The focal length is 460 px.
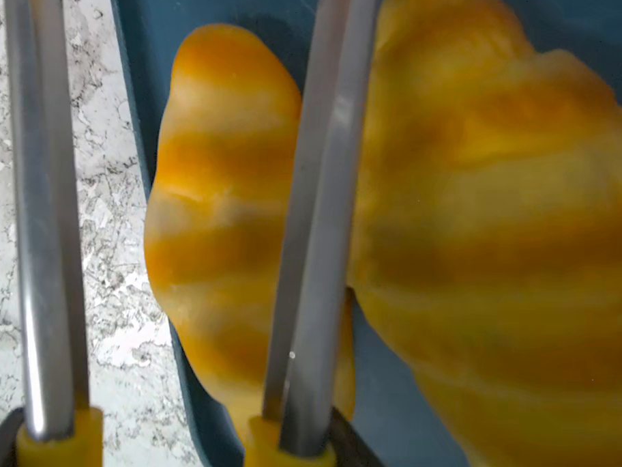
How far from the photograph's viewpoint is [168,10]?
0.16 metres

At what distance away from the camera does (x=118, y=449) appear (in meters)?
0.18

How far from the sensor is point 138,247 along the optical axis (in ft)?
0.56

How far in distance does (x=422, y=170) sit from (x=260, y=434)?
6.5cm

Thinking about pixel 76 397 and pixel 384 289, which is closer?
pixel 76 397

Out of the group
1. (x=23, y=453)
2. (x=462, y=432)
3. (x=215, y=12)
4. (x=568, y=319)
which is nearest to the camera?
(x=23, y=453)

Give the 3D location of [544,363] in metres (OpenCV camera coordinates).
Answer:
(0.045, 0.024, 0.116)

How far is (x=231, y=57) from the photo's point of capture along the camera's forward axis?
0.13 meters

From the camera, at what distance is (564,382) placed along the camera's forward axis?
118 millimetres

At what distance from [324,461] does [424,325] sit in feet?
0.16

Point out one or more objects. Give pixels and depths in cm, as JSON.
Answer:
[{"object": "big croissant", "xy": [528, 276], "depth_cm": 11.1}, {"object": "small croissant", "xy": [217, 205], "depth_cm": 12.8}]

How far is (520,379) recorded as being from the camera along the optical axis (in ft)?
0.39

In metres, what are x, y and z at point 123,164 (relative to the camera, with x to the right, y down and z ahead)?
(-0.074, -0.025, 0.169)

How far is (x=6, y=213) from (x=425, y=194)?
16.6 cm

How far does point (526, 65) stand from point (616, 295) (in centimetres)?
4.8

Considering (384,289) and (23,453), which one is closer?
(23,453)

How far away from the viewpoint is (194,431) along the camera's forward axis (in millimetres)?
163

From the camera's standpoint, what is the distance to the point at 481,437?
131 millimetres
